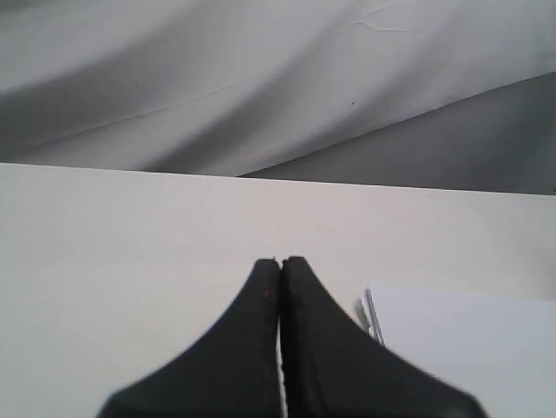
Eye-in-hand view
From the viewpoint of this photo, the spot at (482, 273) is 51.9 cm away.
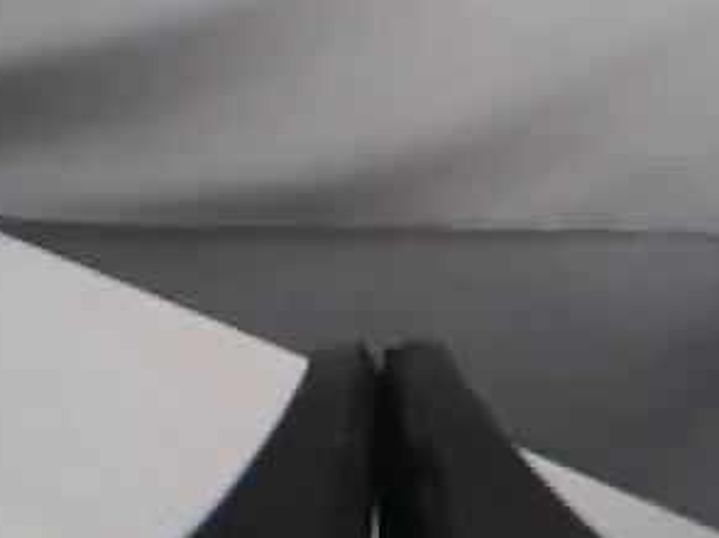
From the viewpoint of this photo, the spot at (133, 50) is 88.3 cm away.
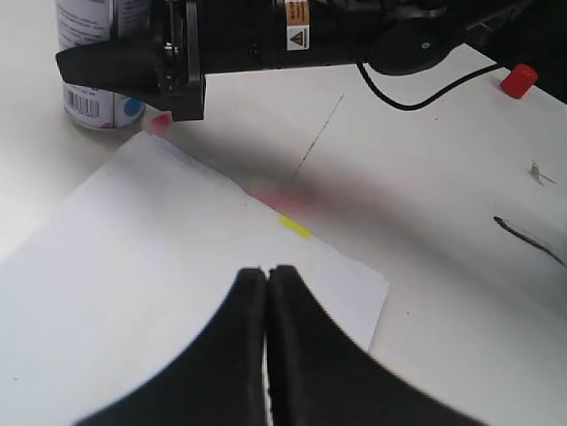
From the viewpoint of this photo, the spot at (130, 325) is 30.8 cm away.
